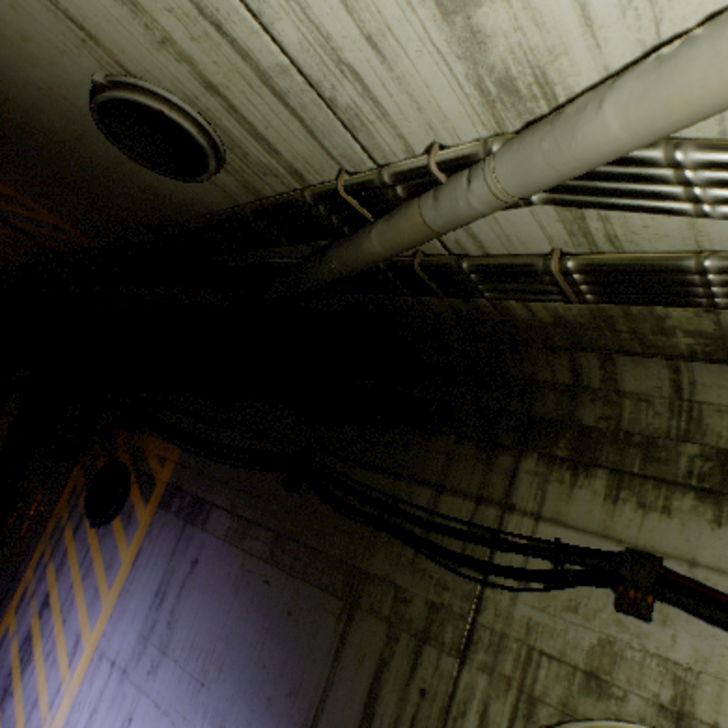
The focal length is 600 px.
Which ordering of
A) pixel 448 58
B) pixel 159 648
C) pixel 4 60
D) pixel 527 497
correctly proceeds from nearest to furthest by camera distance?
pixel 448 58 < pixel 4 60 < pixel 527 497 < pixel 159 648

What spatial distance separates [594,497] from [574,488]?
0.48 feet

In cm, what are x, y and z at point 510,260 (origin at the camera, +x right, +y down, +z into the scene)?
(78, -58, 340)

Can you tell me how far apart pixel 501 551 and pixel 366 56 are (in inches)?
137

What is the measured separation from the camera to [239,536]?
5.92 m

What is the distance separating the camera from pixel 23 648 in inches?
276

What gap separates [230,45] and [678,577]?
3853mm

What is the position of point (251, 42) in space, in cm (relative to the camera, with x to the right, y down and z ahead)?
(-50, -139, 247)

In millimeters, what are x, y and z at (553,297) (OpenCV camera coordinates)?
(1059, -393, 3575)

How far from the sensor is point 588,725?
381 centimetres

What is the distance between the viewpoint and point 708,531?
157 inches

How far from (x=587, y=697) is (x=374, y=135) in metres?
3.56

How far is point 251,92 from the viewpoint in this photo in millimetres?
2793

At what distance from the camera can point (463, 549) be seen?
4.71m

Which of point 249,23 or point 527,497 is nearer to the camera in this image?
point 249,23

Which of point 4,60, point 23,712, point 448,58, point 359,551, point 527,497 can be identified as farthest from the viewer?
point 23,712

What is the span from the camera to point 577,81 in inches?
86.7

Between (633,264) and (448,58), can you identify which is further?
(633,264)

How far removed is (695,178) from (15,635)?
27.8 ft

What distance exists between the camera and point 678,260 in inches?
115

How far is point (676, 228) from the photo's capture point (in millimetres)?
2829

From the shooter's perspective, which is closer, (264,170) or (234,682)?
(264,170)

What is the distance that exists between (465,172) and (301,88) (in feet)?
2.76
